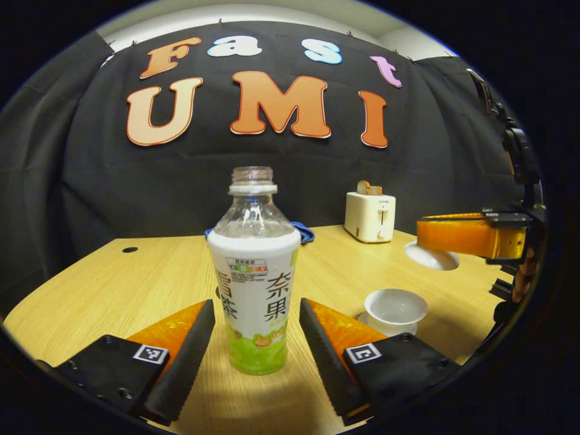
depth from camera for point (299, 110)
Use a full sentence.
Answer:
The estimated depth of point (299, 110) from the camera is 56.3 cm.
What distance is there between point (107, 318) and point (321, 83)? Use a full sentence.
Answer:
The real-world distance between point (107, 318) and point (321, 83) is approximately 96.3 cm.
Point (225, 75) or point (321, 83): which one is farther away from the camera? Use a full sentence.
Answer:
Of point (225, 75) and point (321, 83), the camera is farther from point (321, 83).
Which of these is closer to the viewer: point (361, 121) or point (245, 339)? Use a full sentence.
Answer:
Of the two, point (361, 121) and point (245, 339), the one nearest the camera is point (245, 339).
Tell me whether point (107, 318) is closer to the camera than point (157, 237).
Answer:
Yes
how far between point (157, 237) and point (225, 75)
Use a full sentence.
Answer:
The distance of point (157, 237) from point (225, 75) is about 70.8 cm.
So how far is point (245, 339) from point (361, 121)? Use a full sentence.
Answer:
In the real scene, point (245, 339) and point (361, 121) are separated by 81.8 cm, point to point.
